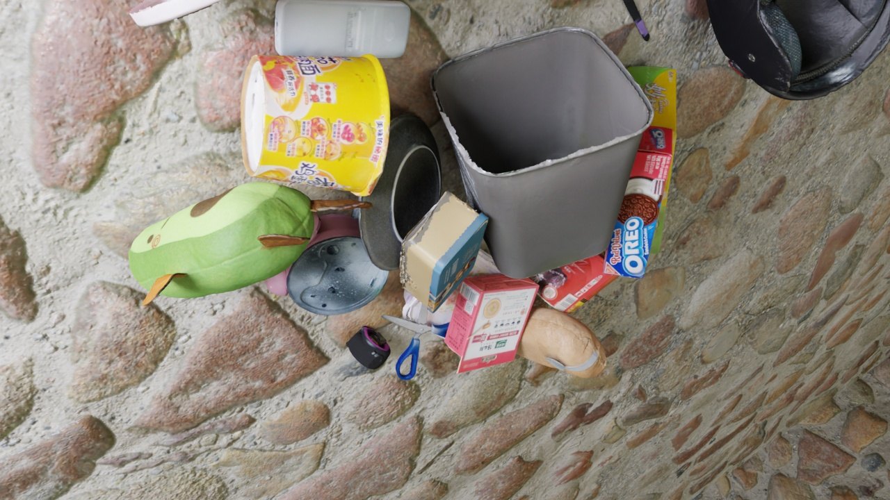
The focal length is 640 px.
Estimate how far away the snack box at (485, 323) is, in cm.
88.4
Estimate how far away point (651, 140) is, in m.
0.84
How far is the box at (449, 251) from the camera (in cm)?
72.4
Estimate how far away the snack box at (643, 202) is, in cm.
79.8
